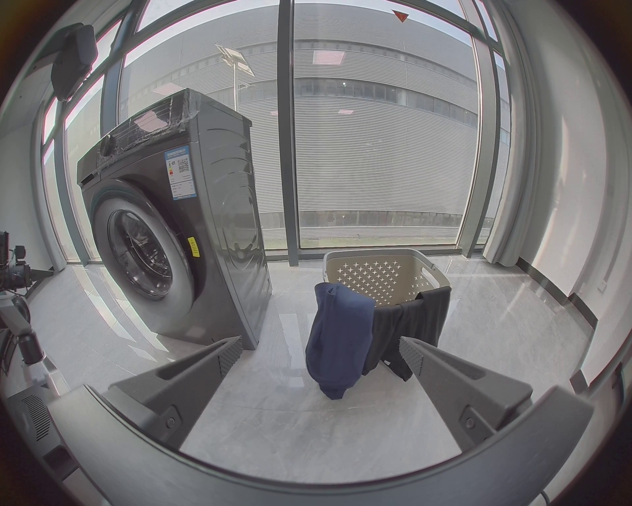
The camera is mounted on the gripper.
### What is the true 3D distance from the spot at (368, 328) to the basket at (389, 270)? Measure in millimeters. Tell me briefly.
Best guess: 356 mm.

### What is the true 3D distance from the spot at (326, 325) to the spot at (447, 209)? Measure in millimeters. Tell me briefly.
Best guess: 1432 mm.

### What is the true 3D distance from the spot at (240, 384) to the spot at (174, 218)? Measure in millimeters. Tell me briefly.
Best guess: 581 mm.

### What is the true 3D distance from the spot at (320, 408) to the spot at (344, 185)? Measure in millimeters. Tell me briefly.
Best guess: 1166 mm.

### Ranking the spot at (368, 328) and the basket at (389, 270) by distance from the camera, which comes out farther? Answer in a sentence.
The basket at (389, 270) is the more distant one.

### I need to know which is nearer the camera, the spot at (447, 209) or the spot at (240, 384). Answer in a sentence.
That would be the spot at (240, 384).

